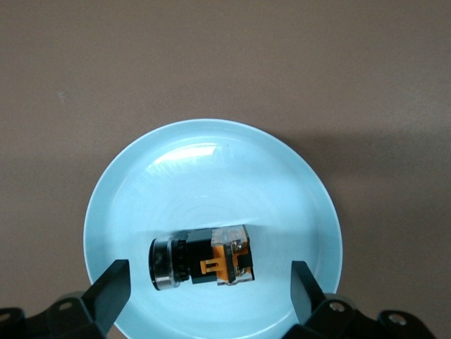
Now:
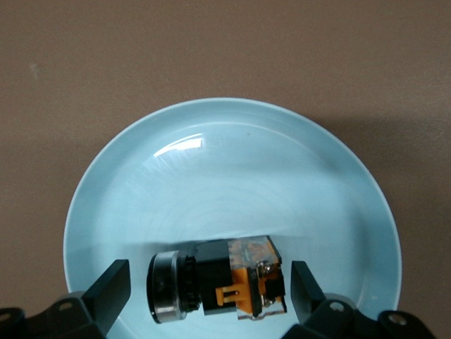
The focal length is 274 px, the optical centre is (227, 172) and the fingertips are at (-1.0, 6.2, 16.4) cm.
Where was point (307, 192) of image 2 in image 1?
[274, 190]
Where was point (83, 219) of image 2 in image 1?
[99, 213]
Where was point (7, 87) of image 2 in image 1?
[40, 110]
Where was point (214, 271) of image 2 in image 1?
[199, 248]
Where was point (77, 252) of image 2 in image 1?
[95, 239]
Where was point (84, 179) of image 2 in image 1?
[100, 181]
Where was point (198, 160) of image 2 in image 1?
[189, 166]
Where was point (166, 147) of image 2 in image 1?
[164, 156]
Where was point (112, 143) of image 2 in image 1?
[122, 154]
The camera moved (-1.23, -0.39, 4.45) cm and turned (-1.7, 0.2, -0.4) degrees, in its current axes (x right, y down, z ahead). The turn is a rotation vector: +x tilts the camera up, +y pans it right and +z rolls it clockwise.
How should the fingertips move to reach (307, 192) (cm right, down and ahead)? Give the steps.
Same point in image 1: (274, 190)
Lens distortion: small
Without the rotation = (274, 190) rotated by (1.7, -0.2, 0.4) degrees = (273, 182)
Shift in x = 273 − 307 = -34 px
Pixels from centre = 273 − 227 = 46 px
Depth = (focal length × move right − pixels from centre × move ahead) / shift = (274 × (-1.23) − 46 × 4.45) / (-34) = (-337.02 − 204.7) / (-34) = -541.72 / (-34) = 15.9 cm
Right of the camera = (x − centre x) × depth / focal length = (307 − 227) × 15.9 / 274 = 4.6 cm
Down from the camera = (y − centre y) × depth / focal length = (192 − 172) × 15.9 / 274 = 1.2 cm
From the fingertips = (right, down, depth) − fingertips = (4.6, 1.2, 15.9) − (-1.0, 6.2, 16.4) = (5.6, -5.0, -0.5) cm
If I closed now, would that point be between the fingertips? no
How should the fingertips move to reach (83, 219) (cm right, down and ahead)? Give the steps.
Same point in image 1: (99, 213)
Lens distortion: small
Without the rotation = (99, 213) rotated by (1.7, -0.2, 0.4) degrees = (98, 204)
Shift in x = 98 − 83 = 15 px
Pixels from centre = 98 − 227 = -129 px
Depth = (focal length × move right − pixels from centre × move ahead) / shift = (274 × (-1.23) − (-129) × 4.45) / 15 = (-337.02 − (-574.05)) / 15 = 237.03 / 15 = 15.8 cm
Right of the camera = (x − centre x) × depth / focal length = (83 − 227) × 15.8 / 274 = -8.3 cm
Down from the camera = (y − centre y) × depth / focal length = (219 − 172) × 15.8 / 274 = 2.7 cm
From the fingertips = (right, down, depth) − fingertips = (-8.3, 2.7, 15.8) − (-1.0, 6.2, 16.4) = (-7.3, -3.5, -0.6) cm
If I closed now, would that point be between the fingertips? no
